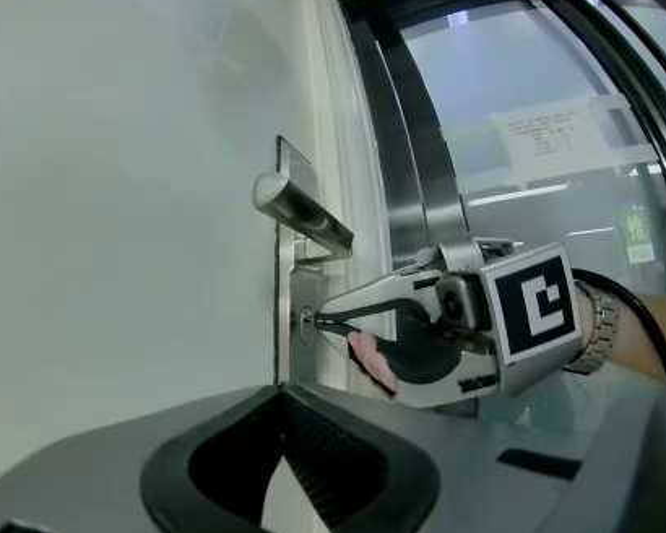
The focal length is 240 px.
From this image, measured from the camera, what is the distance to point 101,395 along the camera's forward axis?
0.252 feet

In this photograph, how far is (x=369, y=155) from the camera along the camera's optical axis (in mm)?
398

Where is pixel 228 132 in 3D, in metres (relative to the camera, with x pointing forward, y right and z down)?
(0.180, -0.085, -0.116)

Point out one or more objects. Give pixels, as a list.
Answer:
- white paper notice [551, 132]

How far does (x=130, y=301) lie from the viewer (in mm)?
99

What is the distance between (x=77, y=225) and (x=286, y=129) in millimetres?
250

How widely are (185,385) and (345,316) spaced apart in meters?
0.132

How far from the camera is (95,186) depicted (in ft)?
0.278

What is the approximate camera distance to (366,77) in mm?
694

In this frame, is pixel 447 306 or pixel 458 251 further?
pixel 458 251

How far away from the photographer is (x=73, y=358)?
0.069 meters

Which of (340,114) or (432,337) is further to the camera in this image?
(340,114)

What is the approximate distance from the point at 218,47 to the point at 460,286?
0.289 meters

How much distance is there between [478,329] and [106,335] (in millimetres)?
195

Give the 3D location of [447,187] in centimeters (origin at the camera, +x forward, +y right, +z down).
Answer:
(66.3, 32.3, -21.4)

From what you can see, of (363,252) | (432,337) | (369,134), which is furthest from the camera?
(369,134)

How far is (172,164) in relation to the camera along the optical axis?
13.1cm

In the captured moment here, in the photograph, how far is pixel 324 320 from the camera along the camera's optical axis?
0.693ft
